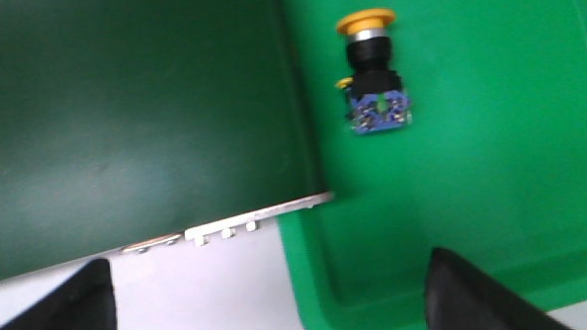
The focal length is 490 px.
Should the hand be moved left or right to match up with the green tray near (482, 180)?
The answer is right.
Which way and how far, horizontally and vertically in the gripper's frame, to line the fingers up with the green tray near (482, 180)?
You'd move 5.6 in right and 2.3 in down.
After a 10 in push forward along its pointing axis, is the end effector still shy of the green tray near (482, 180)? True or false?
false
